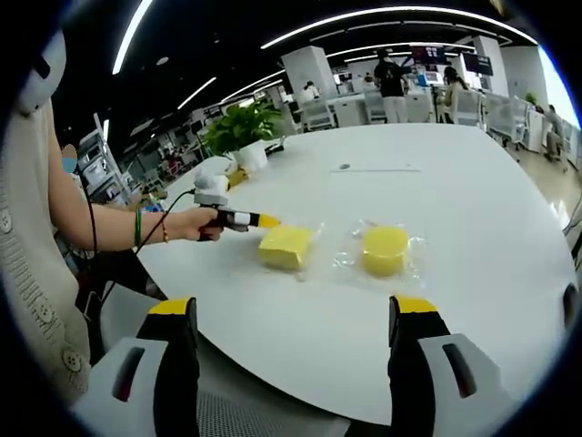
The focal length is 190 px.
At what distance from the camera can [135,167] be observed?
13.541ft

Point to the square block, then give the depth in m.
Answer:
(285, 247), 0.332 m

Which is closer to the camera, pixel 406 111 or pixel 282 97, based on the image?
pixel 406 111

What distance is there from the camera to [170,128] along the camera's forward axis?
4607mm

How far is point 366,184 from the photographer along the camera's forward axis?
48.1 cm

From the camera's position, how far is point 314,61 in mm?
4057

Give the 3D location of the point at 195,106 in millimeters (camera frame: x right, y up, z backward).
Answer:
(-3033, 3413, -4782)

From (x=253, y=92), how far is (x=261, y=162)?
536.5 cm

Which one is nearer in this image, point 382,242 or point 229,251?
point 382,242

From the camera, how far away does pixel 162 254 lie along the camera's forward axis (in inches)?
21.43

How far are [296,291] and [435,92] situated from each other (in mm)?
3662

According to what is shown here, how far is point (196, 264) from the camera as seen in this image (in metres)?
0.439

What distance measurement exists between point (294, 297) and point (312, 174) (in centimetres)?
44.8

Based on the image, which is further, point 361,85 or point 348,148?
point 361,85

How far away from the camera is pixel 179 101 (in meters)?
4.194

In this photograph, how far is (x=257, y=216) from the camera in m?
0.385

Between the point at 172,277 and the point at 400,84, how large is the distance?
309.5 cm

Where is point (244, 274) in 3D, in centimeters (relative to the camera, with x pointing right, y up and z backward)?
(-9.7, -11.8, -36.4)
